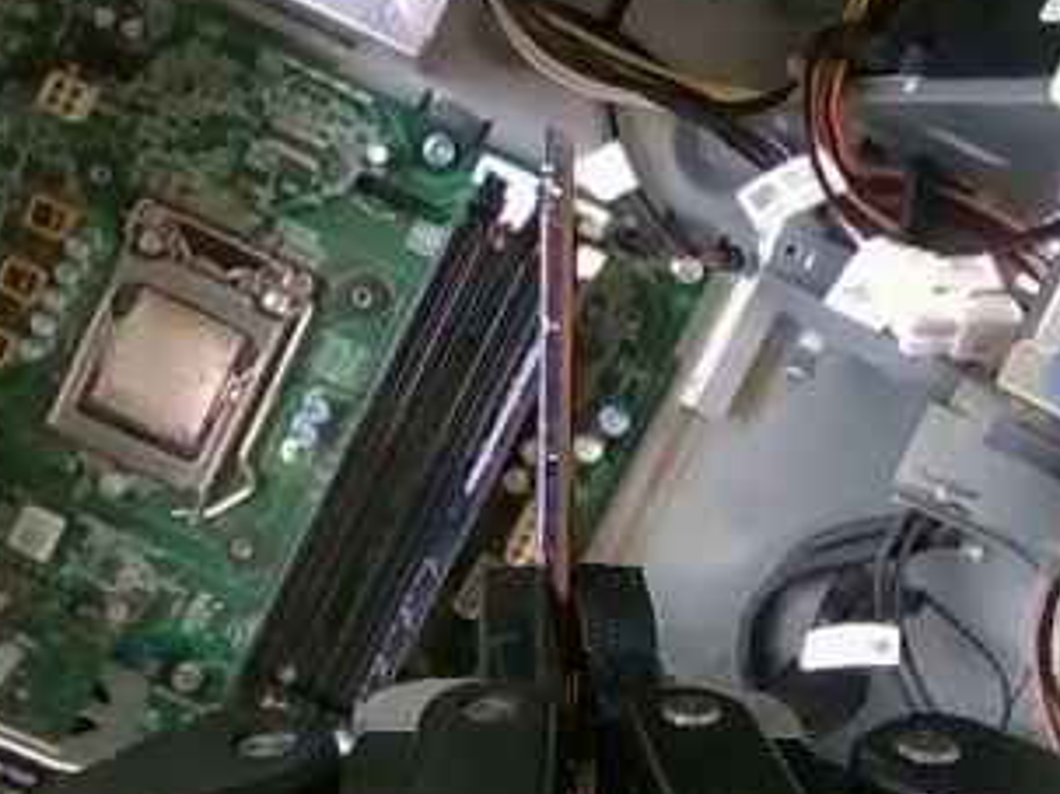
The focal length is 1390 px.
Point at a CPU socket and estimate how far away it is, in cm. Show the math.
Location: (197, 323)
Edges: (139, 472), (233, 239)
Size in pixels = sqrt((233 - 139)^2 + (472 - 239)^2) = 251 px
True size: about 6.6 cm
Distance = focal length * true size / size in pixels = 1390 * 6.6 / 251 = 36.5 cm
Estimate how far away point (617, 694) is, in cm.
13.0
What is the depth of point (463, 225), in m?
0.353
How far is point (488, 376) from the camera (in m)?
0.357
